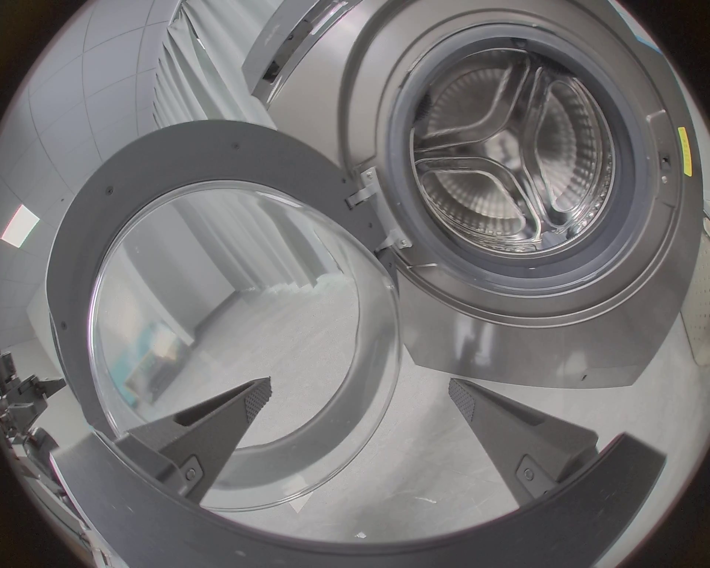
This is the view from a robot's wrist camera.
Query: How far away does the point at <203, 297> sit from the point where this was shot? Use millimetres. Digits only.
Result: 2077
Query: Is the point at <520, 313> at less than 500 mm from the camera? (Y/N)
Result: Y
Query: What's the depth of the point at <500, 314> in this frame? Use millimetres. Digits only.
Result: 265
Query: The point at <503, 205> — depth? Use millimetres. Digits only.
Result: 382
Query: From the point at <500, 314>, how far is the point at <514, 340>? Use millimetres. Digits only.
Result: 67
Query: How far is the point at <288, 256> from the point at <503, 205>? Use millimetres. Digits only.
Result: 1219
Query: What's the depth of the point at <504, 206> in this frame? Use millimetres. Digits only.
Result: 382
Query: What's the depth of the point at <288, 256> in this frame? Use millimetres. Digits only.
Result: 1282
